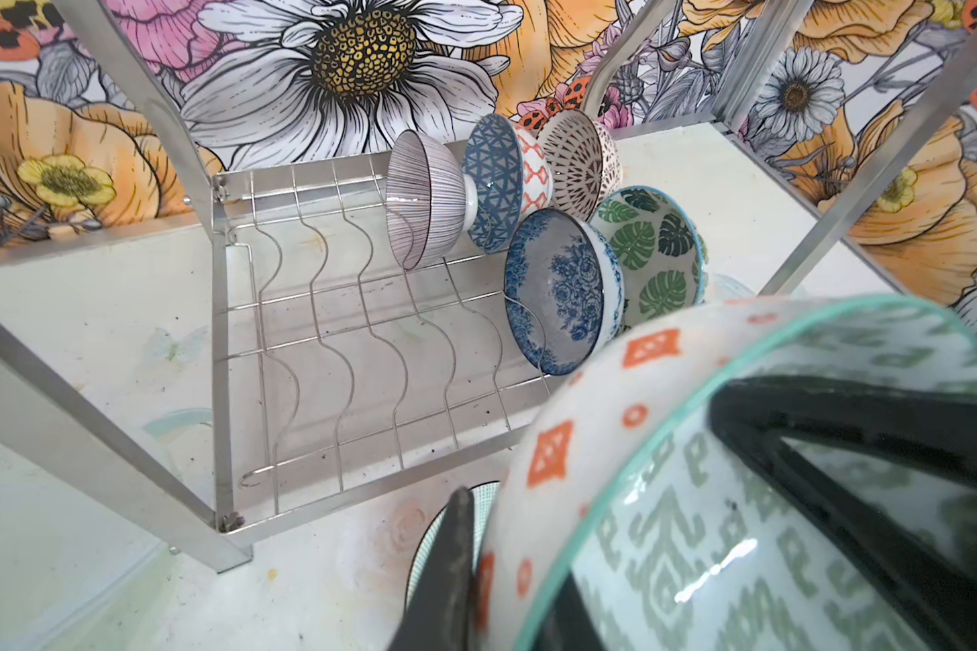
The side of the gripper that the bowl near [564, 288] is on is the right.
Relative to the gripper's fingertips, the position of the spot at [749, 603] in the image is lower.
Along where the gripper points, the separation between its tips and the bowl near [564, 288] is 27.6 centimeters.
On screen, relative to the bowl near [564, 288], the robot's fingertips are lower.
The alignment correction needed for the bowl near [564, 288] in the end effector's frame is 6.2 centimeters right and 10.8 centimeters down.
